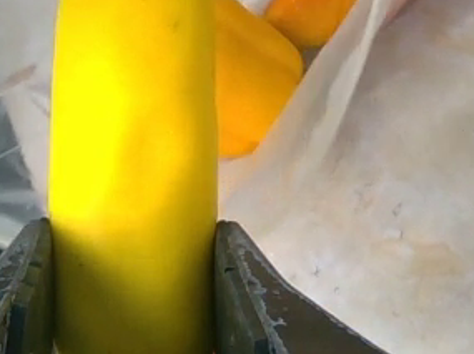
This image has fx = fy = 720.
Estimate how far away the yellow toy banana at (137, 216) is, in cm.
13.9
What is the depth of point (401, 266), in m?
0.32
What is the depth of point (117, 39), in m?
0.14
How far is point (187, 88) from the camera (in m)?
0.14
